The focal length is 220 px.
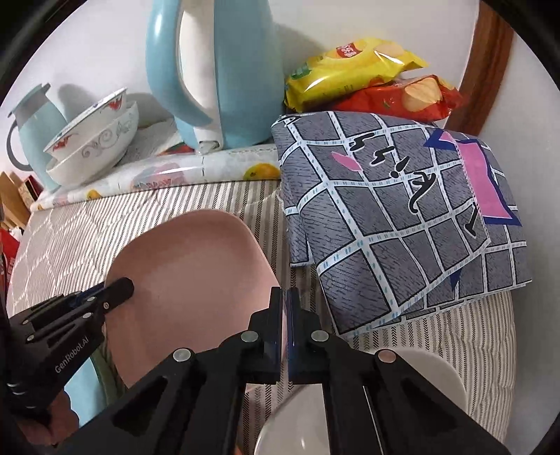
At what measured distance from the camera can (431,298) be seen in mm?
145

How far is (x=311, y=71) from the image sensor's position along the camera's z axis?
19.8cm

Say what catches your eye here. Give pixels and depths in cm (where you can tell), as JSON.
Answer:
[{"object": "white plate", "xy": [421, 368]}, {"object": "grey checked cloth", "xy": [395, 224], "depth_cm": 13.6}]

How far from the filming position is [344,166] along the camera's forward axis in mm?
146

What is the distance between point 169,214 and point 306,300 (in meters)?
0.16

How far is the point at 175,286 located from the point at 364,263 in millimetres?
136

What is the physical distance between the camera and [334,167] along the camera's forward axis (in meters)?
0.14

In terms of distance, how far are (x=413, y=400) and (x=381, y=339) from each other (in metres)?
0.10

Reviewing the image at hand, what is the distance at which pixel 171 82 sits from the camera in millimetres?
110

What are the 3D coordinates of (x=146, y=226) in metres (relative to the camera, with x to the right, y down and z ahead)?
(-0.146, -0.012, 0.194)

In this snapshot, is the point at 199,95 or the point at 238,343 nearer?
the point at 238,343

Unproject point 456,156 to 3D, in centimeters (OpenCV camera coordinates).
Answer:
(15.8, -7.5, 14.0)

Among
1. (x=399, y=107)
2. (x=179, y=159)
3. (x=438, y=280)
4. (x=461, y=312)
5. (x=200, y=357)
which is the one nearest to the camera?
(x=200, y=357)

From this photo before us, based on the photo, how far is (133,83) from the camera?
0.24 metres

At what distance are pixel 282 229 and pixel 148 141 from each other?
285 millimetres

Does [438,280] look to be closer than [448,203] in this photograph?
Yes

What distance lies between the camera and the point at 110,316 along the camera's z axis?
0.12 meters

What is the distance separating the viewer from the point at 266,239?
184 mm
